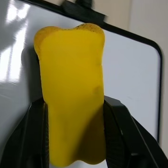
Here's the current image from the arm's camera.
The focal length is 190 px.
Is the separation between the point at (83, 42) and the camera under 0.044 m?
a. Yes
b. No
b
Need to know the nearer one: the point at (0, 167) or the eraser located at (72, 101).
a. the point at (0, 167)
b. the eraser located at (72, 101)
a
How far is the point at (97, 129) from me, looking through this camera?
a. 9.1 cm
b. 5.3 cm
a
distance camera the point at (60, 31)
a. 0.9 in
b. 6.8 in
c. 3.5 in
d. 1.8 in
c
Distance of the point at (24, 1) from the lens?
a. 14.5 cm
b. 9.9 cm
b
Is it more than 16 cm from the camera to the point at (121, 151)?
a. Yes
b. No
b
